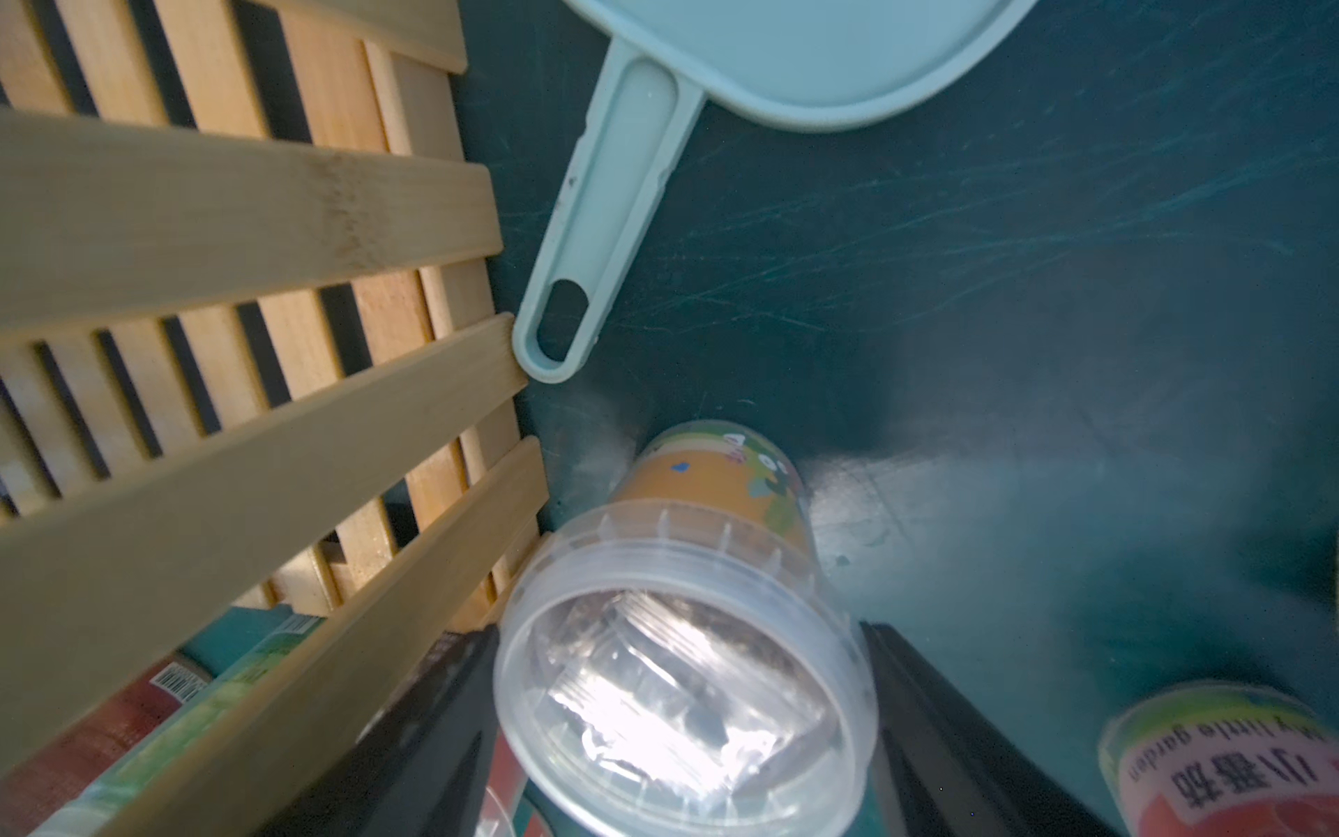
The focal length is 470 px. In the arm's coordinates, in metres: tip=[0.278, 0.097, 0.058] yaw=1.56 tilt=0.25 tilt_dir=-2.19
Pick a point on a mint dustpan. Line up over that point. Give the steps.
Mint dustpan: at (616, 181)
Spot straight below the gripper: (708, 515)
Gap right in the image ≈ -0.024 m
Gap up in the image ≈ 0.088 m
Image right, in the arm's axes = (cos(yaw), sin(yaw)) = (cos(1.56), sin(1.56)) = (0.011, 1.000)
Image up, in the arm's axes = (-sin(yaw), cos(yaw)) = (-1.000, 0.011)
Move = gap right × image right + gap up × image up = -0.024 × (0.011, 1.000) + 0.088 × (-1.000, 0.011) = (-0.088, -0.023) m
Target = tip + move = (0.278, 0.097) + (-0.088, -0.023) = (0.190, 0.074) m
Distance to move = √((-0.088)² + (-0.023)²) = 0.091 m
Lined up to begin with (within 0.02 m)? 0.091 ≥ 0.02, so no
